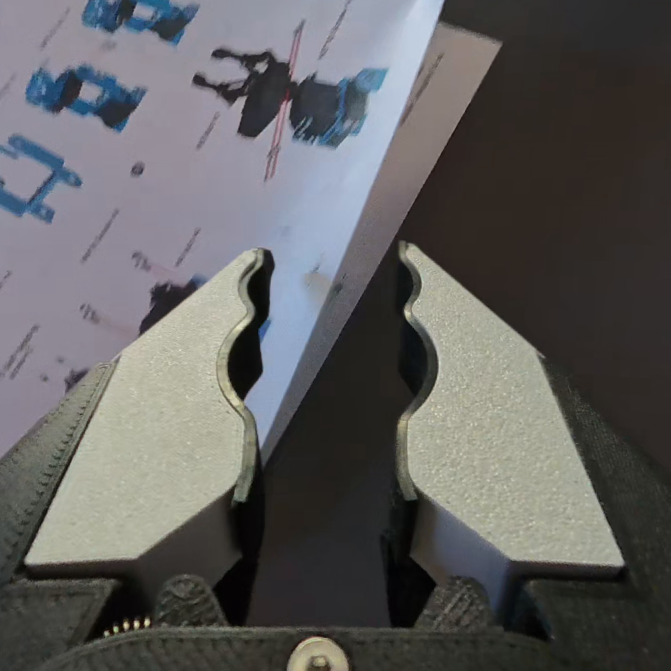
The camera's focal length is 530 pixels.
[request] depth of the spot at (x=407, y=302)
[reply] The depth of the spot at (x=407, y=302) is 12 centimeters.
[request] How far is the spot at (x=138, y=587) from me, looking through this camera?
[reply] Looking through the camera, the spot at (x=138, y=587) is about 7 centimeters away.
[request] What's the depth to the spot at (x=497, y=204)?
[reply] The z-distance from the camera to the spot at (x=497, y=204) is 17 centimeters.
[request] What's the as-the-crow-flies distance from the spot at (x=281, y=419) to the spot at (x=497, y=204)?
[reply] The spot at (x=281, y=419) and the spot at (x=497, y=204) sit about 10 centimeters from each other.
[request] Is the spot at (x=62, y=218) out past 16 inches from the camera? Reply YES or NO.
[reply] NO
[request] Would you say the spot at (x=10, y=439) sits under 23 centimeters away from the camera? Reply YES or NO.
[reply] YES
